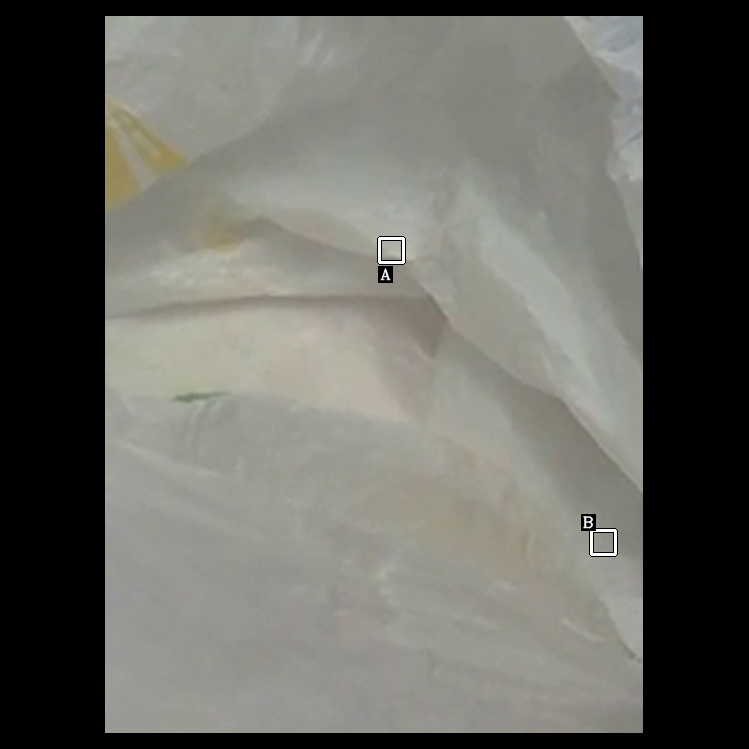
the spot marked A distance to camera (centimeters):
32.2
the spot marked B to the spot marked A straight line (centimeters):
9.3
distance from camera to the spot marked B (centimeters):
28.5
